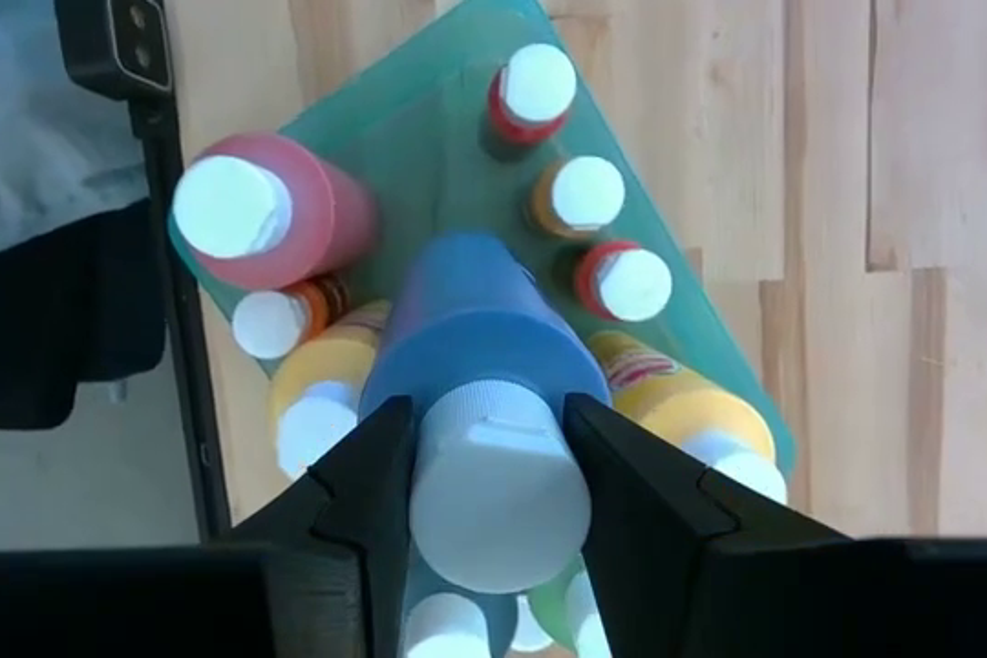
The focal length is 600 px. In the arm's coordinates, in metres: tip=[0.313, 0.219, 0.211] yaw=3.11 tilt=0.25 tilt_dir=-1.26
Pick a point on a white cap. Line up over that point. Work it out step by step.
White cap: pixel (498, 483)
Spot straight below the gripper: (502, 424)
Error right in the image ≈ -0.001 m
Error up in the image ≈ -0.003 m
Image right, in the arm's axes = (cos(yaw), sin(yaw)) = (cos(3.11), sin(3.11)) = (-1.000, 0.032)
Image up, in the arm's axes = (-sin(yaw), cos(yaw)) = (-0.032, -1.000)
Move = error right × image right + error up × image up = -0.001 × (-1.000, 0.032) + (-0.003) × (-0.032, -1.000) = (0.001, 0.003) m
New position = tip + move = (0.313, 0.219) + (0.001, 0.003) = (0.314, 0.222) m
Distance to move = √(0.001² + 0.003²) = 0.003 m
Lined up already (within 0.02 m)? 0.003 < 0.02, so yes
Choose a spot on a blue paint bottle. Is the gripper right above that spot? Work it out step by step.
Blue paint bottle: pixel (487, 357)
Spot straight below the gripper: (502, 424)
Error right in the image ≈ -0.003 m
Error up in the image ≈ 0.012 m
Image right, in the arm's axes = (cos(yaw), sin(yaw)) = (cos(3.11), sin(3.11)) = (-1.000, 0.032)
Image up, in the arm's axes = (-sin(yaw), cos(yaw)) = (-0.032, -1.000)
Move = error right × image right + error up × image up = -0.003 × (-1.000, 0.032) + 0.012 × (-0.032, -1.000) = (0.003, -0.012) m
New position = tip + move = (0.313, 0.219) + (0.003, -0.012) = (0.316, 0.207) m
Distance to move = √(0.003² + (-0.012)²) = 0.012 m
Lined up (within 0.02 m)? 0.012 < 0.02, so yes
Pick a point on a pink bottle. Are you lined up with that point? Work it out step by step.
Pink bottle: pixel (275, 212)
Spot straight below the gripper: (502, 424)
Error right in the image ≈ -0.062 m
Error up in the image ≈ 0.042 m
Image right, in the arm's axes = (cos(yaw), sin(yaw)) = (cos(3.11), sin(3.11)) = (-1.000, 0.032)
Image up, in the arm's axes = (-sin(yaw), cos(yaw)) = (-0.032, -1.000)
Move = error right × image right + error up × image up = -0.062 × (-1.000, 0.032) + 0.042 × (-0.032, -1.000) = (0.061, -0.044) m
New position = tip + move = (0.313, 0.219) + (0.061, -0.044) = (0.374, 0.175) m
Distance to move = √(0.061² + (-0.044)²) = 0.075 m
Lined up (within 0.02 m)? 0.075 ≥ 0.02, so no
